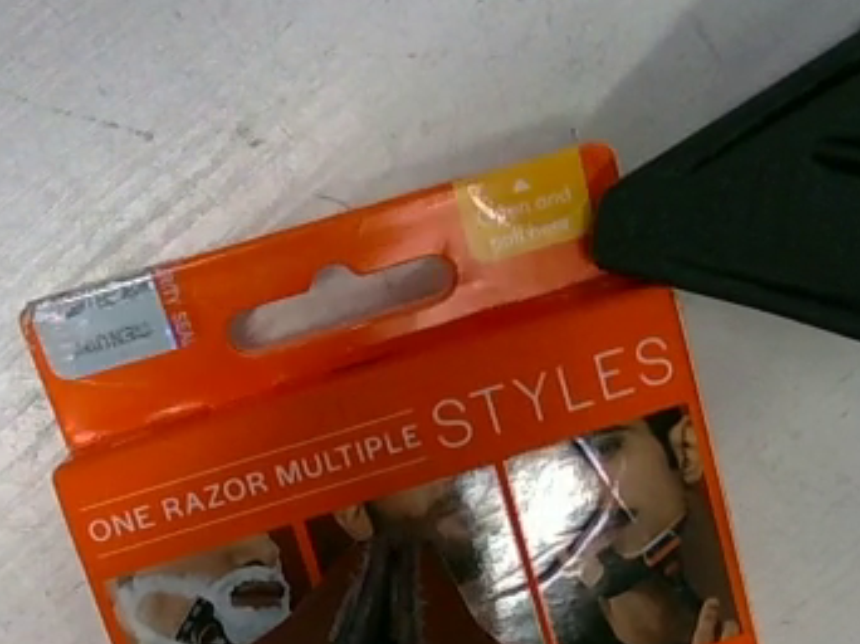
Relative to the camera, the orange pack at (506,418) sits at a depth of fifteen centimetres.
